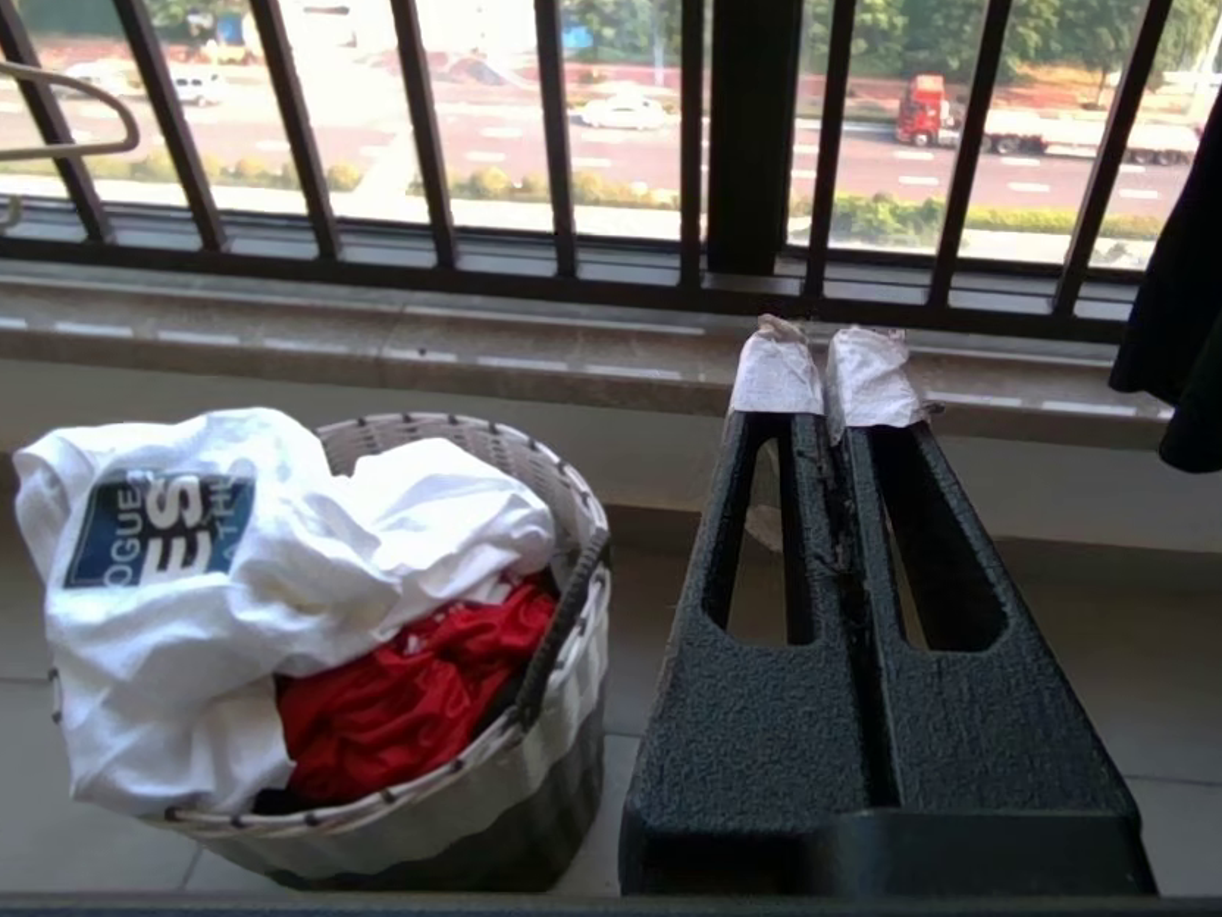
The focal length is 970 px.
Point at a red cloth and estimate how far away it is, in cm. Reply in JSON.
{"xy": [385, 713], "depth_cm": 59.0}
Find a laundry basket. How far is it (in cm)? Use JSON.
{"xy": [470, 831], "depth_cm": 64.3}
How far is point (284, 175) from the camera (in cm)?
98.8
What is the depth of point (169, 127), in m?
0.909
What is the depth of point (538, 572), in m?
0.733
